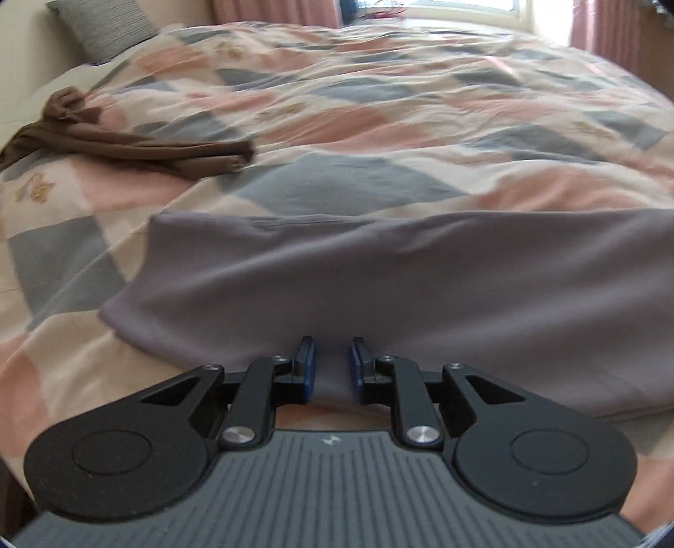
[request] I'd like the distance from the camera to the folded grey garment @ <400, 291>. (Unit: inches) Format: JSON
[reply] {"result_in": 6.7}
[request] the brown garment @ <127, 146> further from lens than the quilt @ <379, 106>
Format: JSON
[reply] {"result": false}
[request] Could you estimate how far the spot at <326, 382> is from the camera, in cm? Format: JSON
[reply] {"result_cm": 14.3}
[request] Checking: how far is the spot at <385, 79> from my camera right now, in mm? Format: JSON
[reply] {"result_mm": 466}
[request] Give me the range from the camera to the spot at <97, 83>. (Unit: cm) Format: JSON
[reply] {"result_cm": 53.0}
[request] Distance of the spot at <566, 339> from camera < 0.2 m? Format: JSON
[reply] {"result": true}
